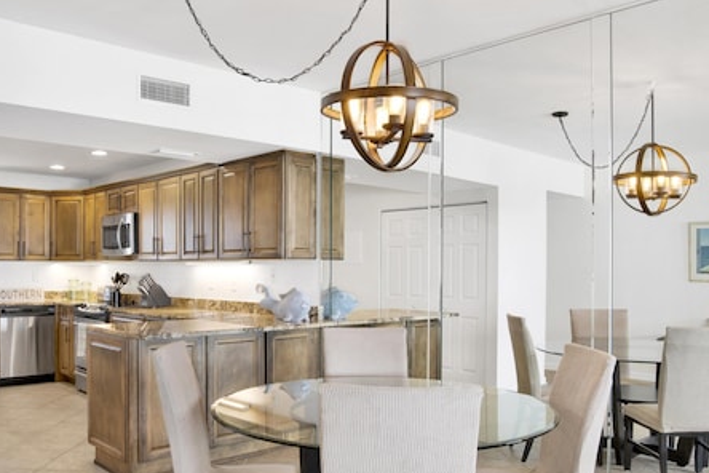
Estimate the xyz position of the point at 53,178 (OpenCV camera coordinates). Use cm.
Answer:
(-371, -72, 777)

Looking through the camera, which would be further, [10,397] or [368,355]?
[10,397]

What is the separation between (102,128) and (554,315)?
291 cm

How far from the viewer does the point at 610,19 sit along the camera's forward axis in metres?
3.57

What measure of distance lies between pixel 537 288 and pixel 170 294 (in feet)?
14.1

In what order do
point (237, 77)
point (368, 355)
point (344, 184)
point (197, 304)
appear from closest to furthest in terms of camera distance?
point (368, 355) → point (237, 77) → point (344, 184) → point (197, 304)

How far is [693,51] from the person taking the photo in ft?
11.2

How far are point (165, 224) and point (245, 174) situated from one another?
1408mm

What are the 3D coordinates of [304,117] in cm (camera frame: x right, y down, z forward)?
(-39, -90, 495)

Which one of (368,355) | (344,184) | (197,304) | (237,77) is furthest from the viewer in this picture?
(197,304)

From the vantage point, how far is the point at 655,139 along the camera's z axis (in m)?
3.39

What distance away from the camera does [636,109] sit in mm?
3476

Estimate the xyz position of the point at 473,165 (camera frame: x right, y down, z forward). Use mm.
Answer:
(765, -458, 4336)

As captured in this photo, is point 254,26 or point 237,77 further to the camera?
point 237,77

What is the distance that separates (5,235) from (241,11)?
517 cm

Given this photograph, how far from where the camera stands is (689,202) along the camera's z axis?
3278 millimetres

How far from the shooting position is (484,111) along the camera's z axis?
4.32 metres

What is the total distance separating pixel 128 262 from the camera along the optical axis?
287 inches

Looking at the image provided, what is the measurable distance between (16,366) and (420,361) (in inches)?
176

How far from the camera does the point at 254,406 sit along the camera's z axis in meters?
2.51

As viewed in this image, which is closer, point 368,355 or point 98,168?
point 368,355

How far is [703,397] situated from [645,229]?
0.84 meters

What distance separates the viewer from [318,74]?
177 inches
